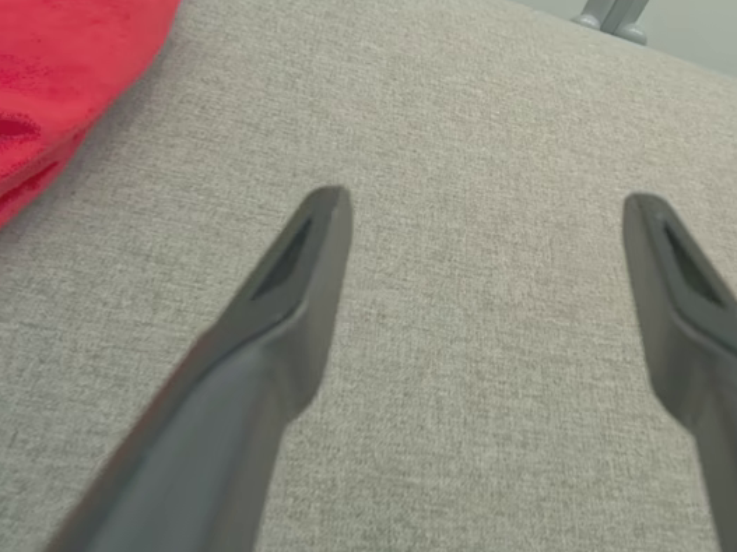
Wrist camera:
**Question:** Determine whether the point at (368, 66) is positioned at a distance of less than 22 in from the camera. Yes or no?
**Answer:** Yes

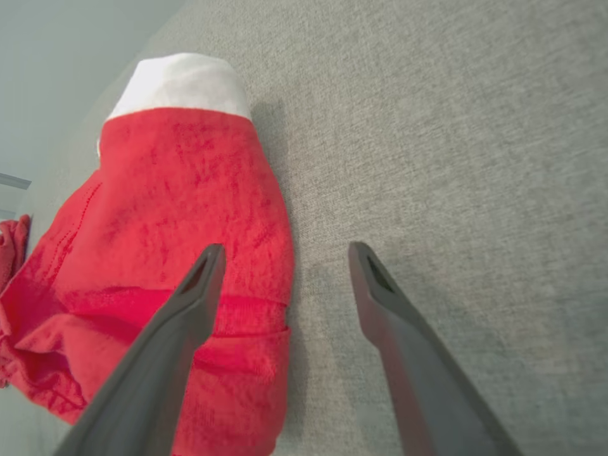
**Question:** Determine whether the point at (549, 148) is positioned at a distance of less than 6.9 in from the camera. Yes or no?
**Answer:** Yes

